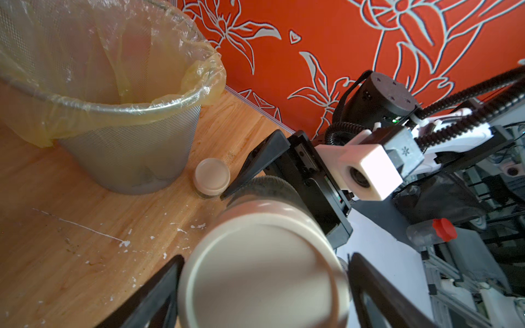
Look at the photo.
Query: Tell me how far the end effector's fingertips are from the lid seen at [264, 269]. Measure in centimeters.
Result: 1.3 centimeters.
